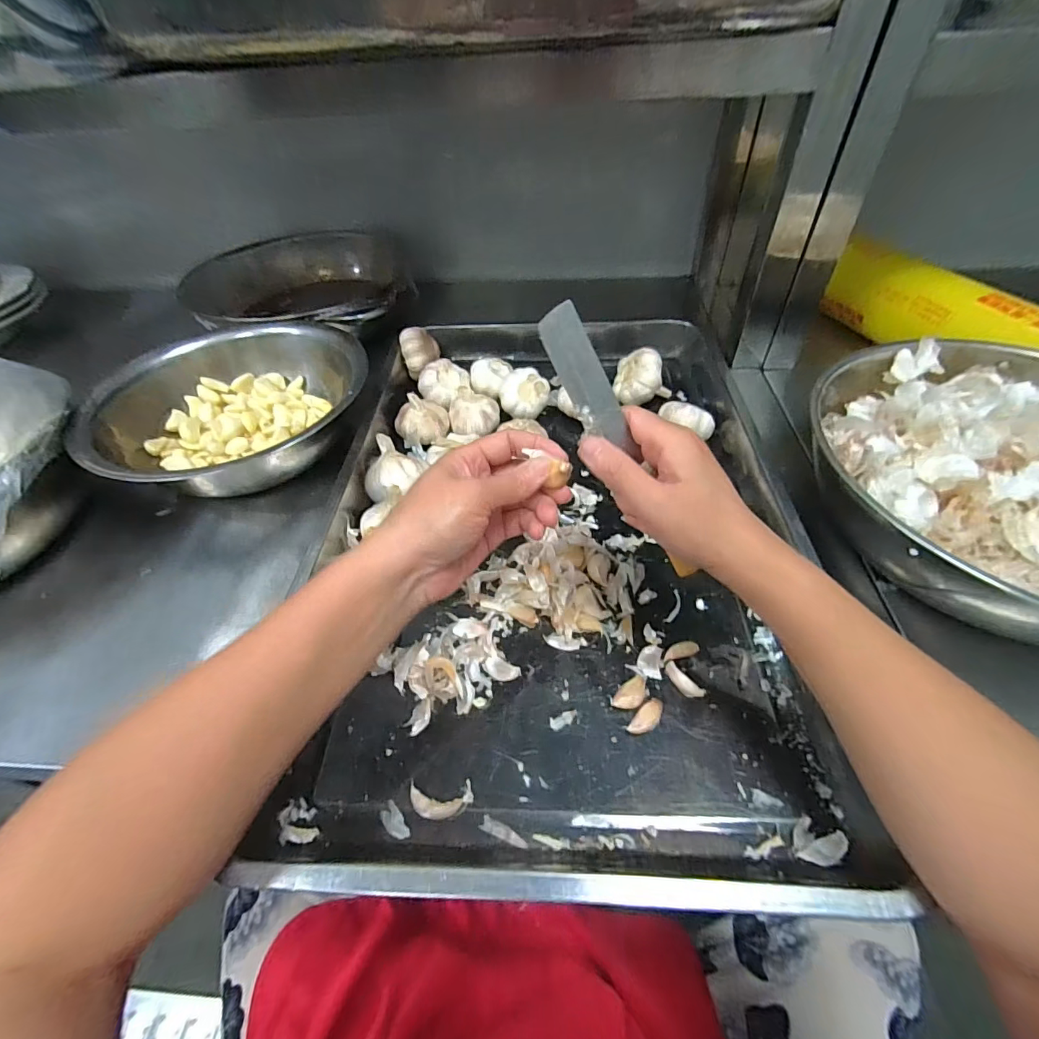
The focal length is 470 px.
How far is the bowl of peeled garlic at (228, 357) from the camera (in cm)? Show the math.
Opposite edges: (66, 433), (363, 387)
Physical span ≈ 32.5 cm
Span in the image = √((363 − 66)² + (433 − 387)²) = 301 px
Distance from the camera = focal length × physical span / span in the image = 470 × 32.5 / 301 = 50.7 cm
